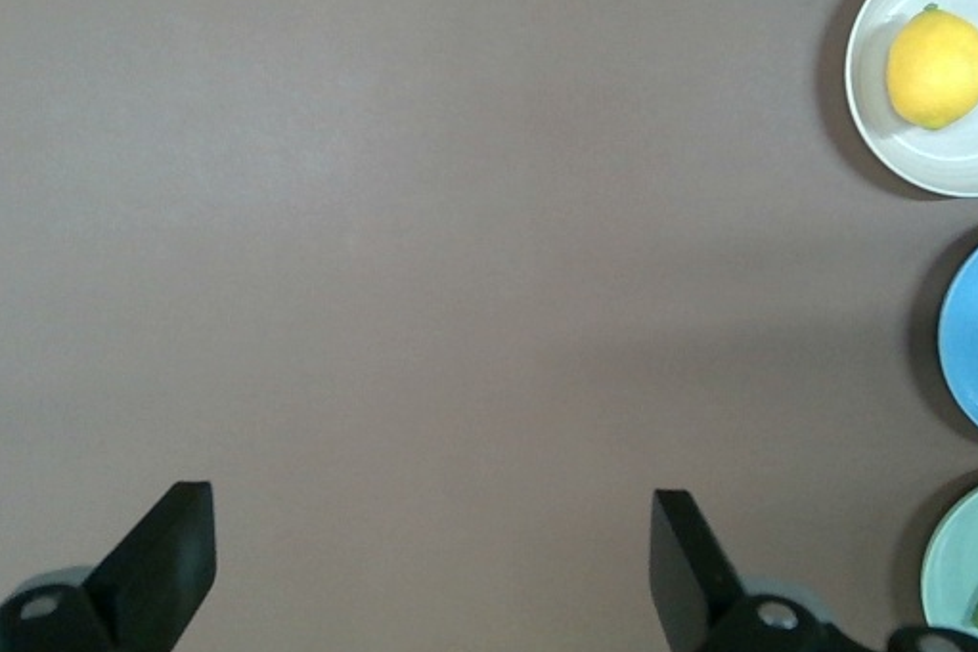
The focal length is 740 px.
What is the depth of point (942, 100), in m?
0.529
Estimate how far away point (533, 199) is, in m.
0.599
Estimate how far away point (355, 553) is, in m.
0.628
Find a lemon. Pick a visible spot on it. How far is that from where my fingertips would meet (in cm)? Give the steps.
Where the fingertips would meet: at (434, 525), depth ~ 16.4 cm
Lemon: at (934, 67), depth ~ 52.4 cm
Ahead = object depth - fingertip depth = 52.4 - 16.4 = 36.0 cm
Right of the fingertips ~ 33.4 cm
Down from the fingertips ~ -18.9 cm
Distance = sqrt(ahead**2 + right**2 + down**2) = sqrt(36.0**2 + 33.4**2 + (-18.9)**2) = 52.6 cm
